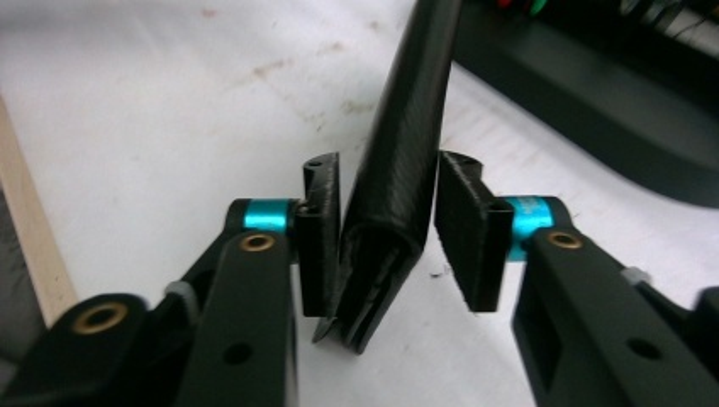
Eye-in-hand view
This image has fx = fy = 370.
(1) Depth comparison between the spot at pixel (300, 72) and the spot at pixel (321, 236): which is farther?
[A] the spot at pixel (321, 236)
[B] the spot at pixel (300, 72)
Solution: [B] the spot at pixel (300, 72)
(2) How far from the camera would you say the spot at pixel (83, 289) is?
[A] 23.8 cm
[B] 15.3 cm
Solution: [B] 15.3 cm
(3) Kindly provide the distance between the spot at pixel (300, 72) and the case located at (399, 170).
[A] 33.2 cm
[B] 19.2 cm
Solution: [B] 19.2 cm
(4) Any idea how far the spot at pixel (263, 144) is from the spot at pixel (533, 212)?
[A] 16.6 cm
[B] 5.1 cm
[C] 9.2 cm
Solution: [A] 16.6 cm
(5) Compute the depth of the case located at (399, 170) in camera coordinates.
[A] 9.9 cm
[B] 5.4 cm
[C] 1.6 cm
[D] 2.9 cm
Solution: [A] 9.9 cm
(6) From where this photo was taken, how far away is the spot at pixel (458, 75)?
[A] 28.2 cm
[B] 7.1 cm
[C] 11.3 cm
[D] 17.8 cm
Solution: [A] 28.2 cm
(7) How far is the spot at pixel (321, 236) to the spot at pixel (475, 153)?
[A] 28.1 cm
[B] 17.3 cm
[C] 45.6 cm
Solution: [B] 17.3 cm
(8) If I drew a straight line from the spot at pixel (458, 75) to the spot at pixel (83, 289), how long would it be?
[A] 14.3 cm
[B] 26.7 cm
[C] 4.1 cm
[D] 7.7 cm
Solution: [B] 26.7 cm
